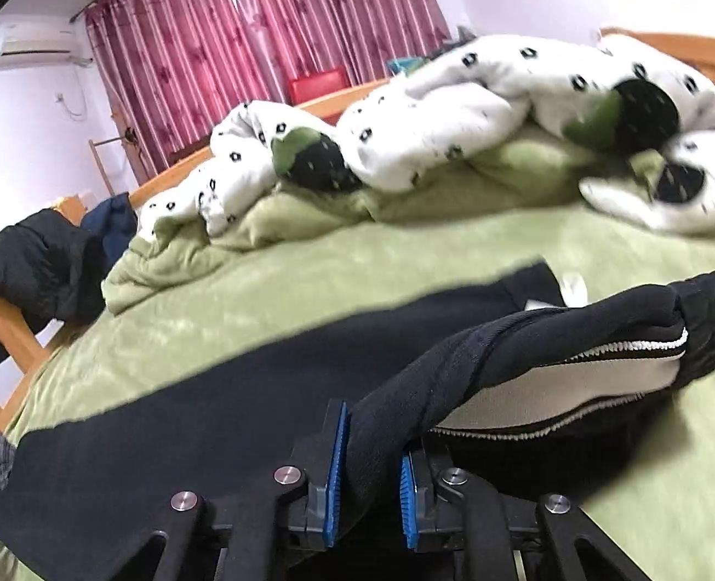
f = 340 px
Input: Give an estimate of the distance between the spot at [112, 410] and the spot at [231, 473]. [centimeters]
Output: 28.5 centimeters.
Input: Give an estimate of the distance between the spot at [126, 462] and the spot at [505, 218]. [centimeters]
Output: 60.5 centimeters.
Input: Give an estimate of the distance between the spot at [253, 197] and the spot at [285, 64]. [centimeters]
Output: 176.5 centimeters.
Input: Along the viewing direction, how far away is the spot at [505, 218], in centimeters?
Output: 46.9 centimeters.
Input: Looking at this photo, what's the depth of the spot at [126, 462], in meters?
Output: 0.282 meters.
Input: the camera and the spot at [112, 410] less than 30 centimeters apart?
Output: No.
